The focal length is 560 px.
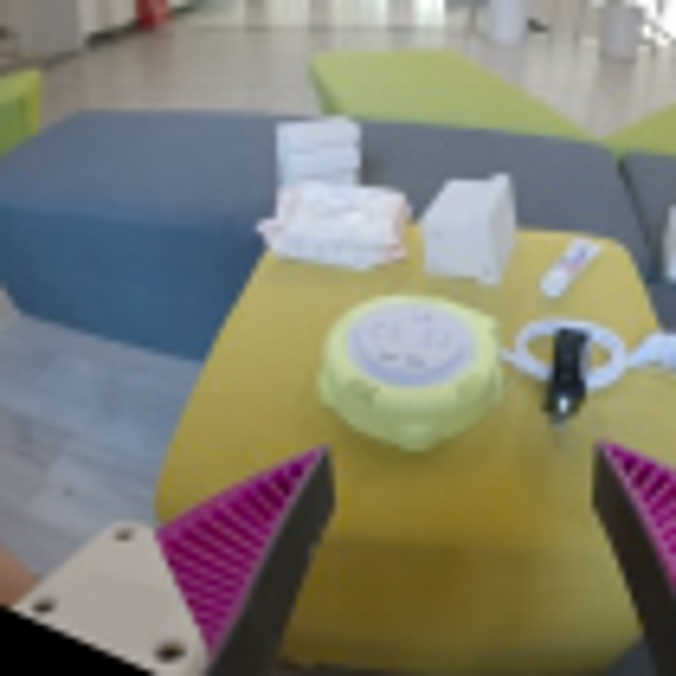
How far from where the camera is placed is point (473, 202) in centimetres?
54.0

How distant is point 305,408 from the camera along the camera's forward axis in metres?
0.45

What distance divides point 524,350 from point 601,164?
0.62 meters

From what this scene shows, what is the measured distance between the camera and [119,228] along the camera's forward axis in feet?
2.76

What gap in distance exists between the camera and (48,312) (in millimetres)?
1116

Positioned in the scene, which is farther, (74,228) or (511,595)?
(74,228)

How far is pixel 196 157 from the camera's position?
0.95 metres

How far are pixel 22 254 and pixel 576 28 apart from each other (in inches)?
179.39

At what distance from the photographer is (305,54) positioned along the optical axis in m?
3.37

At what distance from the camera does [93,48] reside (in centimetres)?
418.5

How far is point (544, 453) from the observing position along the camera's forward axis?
38.8 cm

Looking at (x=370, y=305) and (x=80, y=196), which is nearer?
(x=370, y=305)

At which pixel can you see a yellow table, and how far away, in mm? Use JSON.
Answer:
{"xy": [453, 486], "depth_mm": 377}

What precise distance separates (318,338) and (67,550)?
0.59m

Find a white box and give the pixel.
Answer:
(325, 177)

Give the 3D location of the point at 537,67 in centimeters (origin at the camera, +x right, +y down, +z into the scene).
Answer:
(116.7, -161.4, 294.7)

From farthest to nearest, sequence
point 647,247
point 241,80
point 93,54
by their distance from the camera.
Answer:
point 93,54, point 241,80, point 647,247

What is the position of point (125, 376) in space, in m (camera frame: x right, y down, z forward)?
(-0.414, 0.087, 1.036)

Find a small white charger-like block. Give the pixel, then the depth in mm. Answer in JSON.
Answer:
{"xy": [556, 286], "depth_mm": 522}

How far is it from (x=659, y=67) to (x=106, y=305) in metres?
3.83
